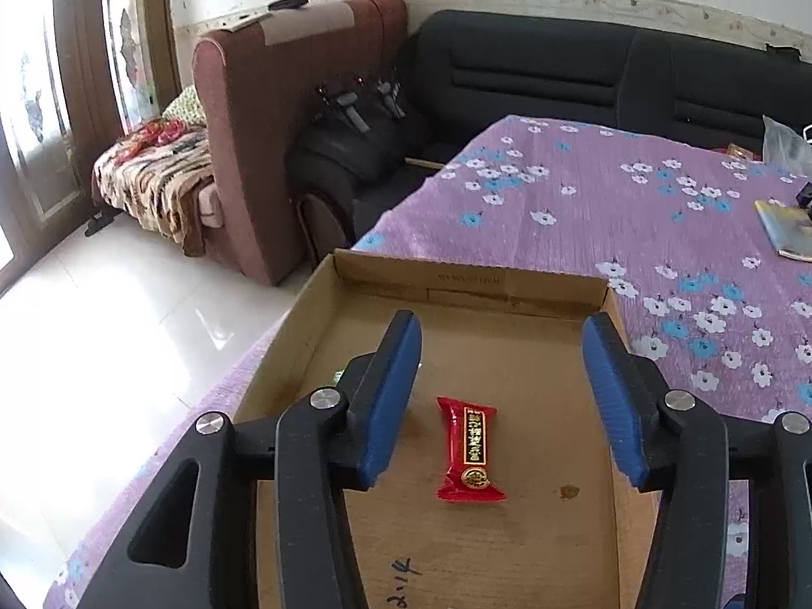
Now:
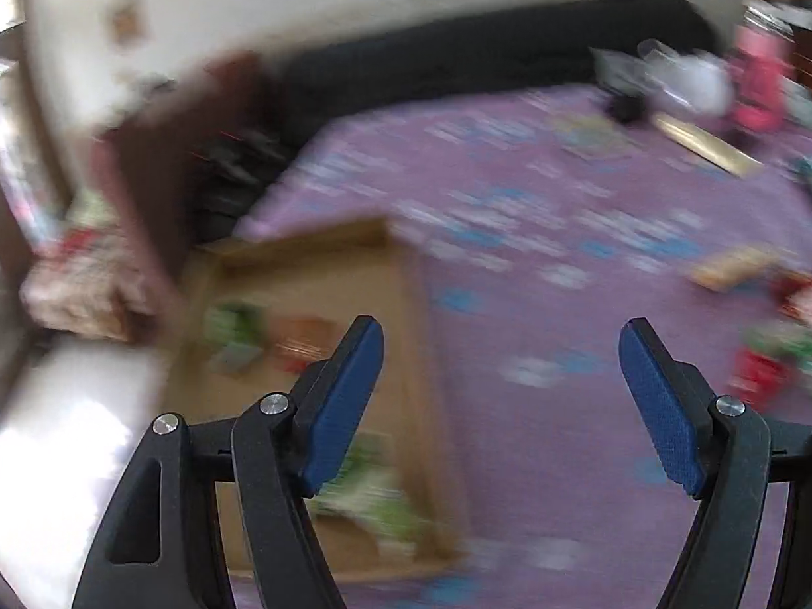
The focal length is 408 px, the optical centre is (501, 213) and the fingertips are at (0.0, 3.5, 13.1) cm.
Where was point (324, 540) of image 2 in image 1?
out of view
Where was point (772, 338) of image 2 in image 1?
out of view
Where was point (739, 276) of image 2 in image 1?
out of view
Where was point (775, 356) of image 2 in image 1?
out of view
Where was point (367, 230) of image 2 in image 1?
[573, 298]
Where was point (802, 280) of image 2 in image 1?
out of view
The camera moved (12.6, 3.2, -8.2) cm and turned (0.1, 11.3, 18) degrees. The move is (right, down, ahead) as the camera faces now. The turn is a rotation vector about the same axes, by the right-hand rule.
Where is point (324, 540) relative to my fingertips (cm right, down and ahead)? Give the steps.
In image 1: out of view, so can't triangulate
Estimated depth ≈ 15.1 cm
Right of the camera ≈ -9.5 cm
Down from the camera ≈ 17.6 cm
Offset = (right, down, depth) − fingertips = (-9.5, 17.6, 15.1) − (0.0, 3.5, 13.1) = (-9.5, 14.1, 2.0) cm
Between the fingers? no
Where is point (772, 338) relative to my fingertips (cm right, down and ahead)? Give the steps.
In image 1: out of view, so can't triangulate
Estimated depth ≈ 22.0 cm
Right of the camera ≈ 18.2 cm
Down from the camera ≈ 8.4 cm
Offset = (right, down, depth) − fingertips = (18.2, 8.4, 22.0) − (0.0, 3.5, 13.1) = (18.2, 4.9, 8.9) cm
Between the fingers? no
